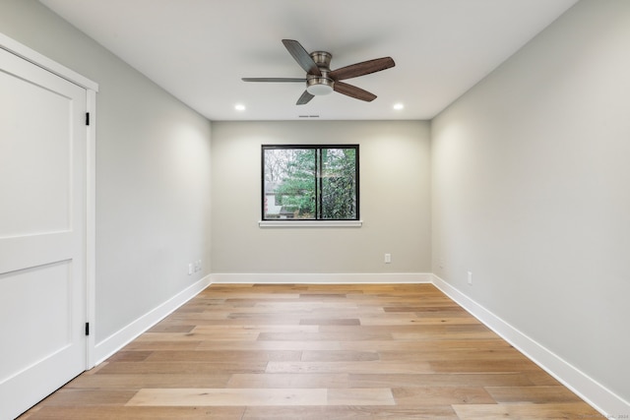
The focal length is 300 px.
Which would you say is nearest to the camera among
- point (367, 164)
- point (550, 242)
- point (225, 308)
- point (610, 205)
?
point (610, 205)

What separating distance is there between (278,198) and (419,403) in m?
3.29

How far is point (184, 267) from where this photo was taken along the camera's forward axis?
370 cm

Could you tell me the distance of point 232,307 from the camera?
3459mm

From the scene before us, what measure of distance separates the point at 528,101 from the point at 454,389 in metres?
2.13

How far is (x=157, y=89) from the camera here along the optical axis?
121 inches

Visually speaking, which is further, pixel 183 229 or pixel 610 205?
pixel 183 229

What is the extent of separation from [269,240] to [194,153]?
1.57m

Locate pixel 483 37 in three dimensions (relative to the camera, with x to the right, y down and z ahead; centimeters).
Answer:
(124, -126, 222)

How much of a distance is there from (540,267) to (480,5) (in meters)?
1.81

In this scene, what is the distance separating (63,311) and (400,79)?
3285 mm

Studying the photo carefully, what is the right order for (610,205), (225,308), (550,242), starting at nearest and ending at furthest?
(610,205), (550,242), (225,308)

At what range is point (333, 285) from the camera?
4352mm

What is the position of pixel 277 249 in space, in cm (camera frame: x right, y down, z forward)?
(-56, 58, 449)

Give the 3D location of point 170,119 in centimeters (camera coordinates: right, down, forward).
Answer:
(-159, -100, 335)

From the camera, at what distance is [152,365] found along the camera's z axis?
2223mm

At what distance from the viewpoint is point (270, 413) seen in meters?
1.69

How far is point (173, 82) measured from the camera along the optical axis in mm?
3023

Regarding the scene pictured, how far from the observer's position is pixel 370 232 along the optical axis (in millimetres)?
4449

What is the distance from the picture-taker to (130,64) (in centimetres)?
264

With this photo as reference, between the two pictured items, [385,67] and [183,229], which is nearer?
[385,67]

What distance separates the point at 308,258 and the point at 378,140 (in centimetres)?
201

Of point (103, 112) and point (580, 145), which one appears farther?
point (103, 112)
